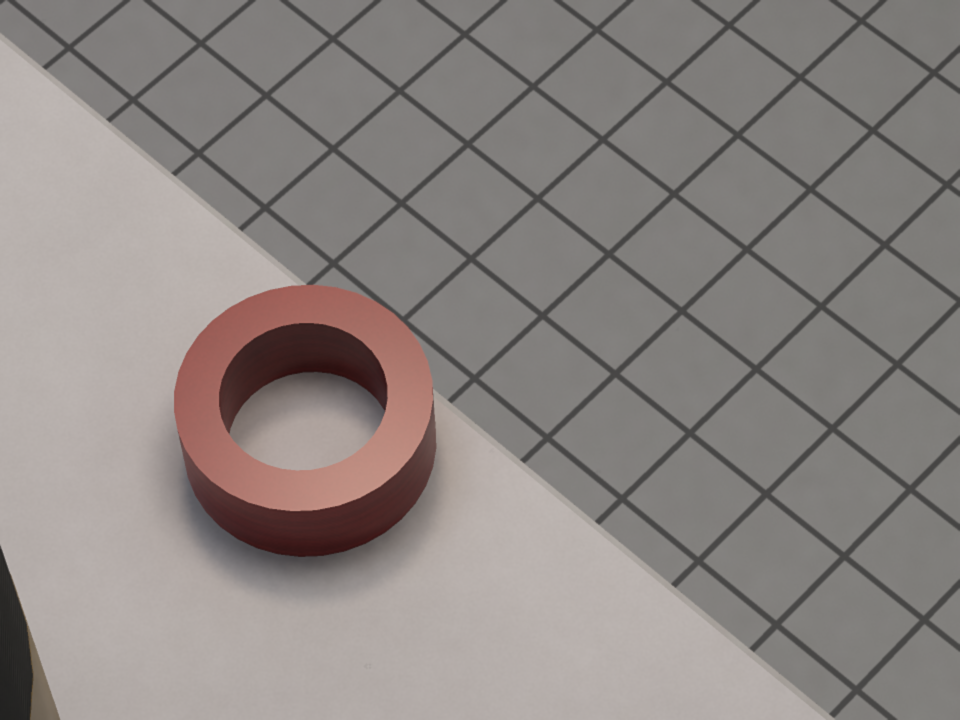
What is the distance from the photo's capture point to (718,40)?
5.466 feet

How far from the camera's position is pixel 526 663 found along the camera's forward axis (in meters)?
0.595

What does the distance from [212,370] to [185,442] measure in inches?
0.63

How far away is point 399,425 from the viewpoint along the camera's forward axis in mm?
599

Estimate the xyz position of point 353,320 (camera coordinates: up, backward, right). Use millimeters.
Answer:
(8, -611, -24)

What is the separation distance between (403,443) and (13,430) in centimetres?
8.1

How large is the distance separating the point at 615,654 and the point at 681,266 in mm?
1010

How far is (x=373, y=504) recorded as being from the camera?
597 mm

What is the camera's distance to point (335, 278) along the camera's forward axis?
1598mm

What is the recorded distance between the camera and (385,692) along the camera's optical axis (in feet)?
1.943

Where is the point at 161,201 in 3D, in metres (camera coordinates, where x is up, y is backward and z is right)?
(0.032, -0.648, -0.065)

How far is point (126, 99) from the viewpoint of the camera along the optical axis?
1656 mm

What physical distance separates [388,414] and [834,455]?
96.1 centimetres

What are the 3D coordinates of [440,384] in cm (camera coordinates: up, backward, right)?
(-1.2, -156.6, -1.9)

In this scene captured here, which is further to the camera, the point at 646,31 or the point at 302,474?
the point at 646,31

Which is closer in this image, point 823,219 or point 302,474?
point 302,474

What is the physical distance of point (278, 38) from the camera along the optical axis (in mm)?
1673

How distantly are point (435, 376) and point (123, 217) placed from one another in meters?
0.925

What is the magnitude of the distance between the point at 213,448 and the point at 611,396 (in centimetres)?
97.0

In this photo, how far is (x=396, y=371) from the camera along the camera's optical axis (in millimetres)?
605
